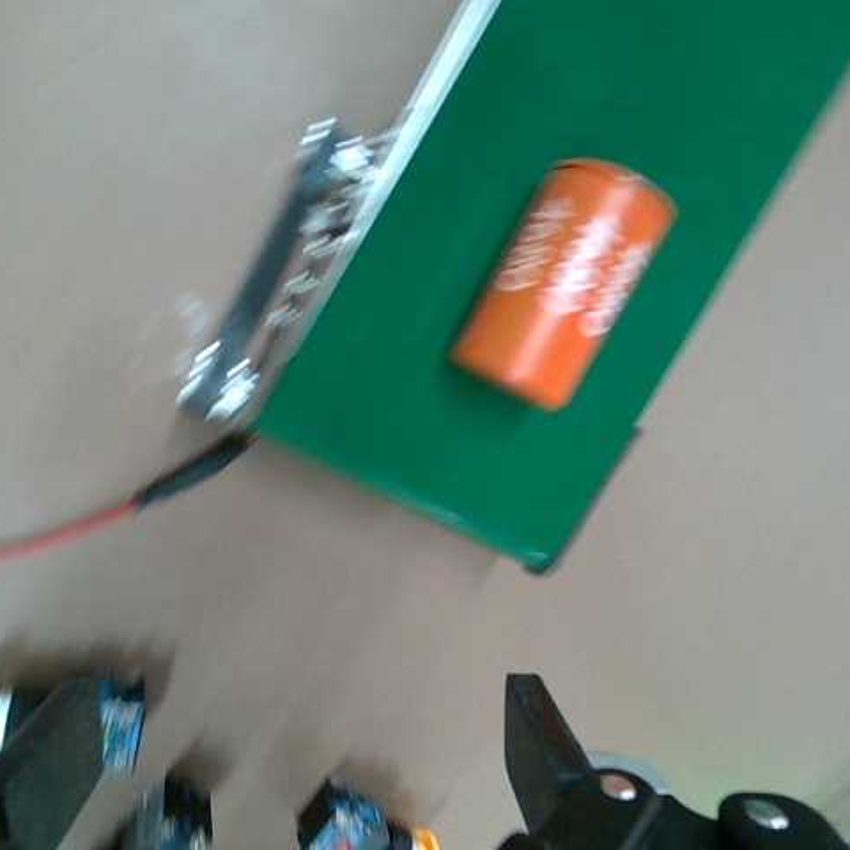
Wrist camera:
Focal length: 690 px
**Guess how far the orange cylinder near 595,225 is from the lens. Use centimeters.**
About 24.8 cm from the camera.

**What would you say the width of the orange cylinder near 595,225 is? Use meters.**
That'd be about 0.050 m.

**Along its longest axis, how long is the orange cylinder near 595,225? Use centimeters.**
Around 9.0 cm, longest side.

